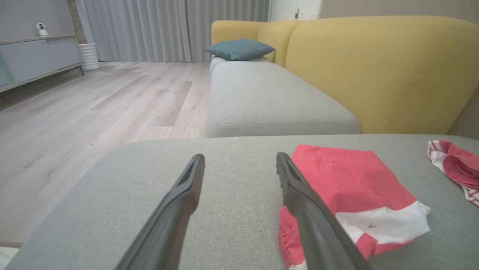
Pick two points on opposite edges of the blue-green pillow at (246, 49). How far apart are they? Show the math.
Real size ≈ 64.7 cm
Opposite edges: (206, 49), (274, 49)
Size in the image = 274 − 206 = 68 px
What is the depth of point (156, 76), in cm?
242.6
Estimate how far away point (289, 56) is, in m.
1.424
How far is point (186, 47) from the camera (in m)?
3.299
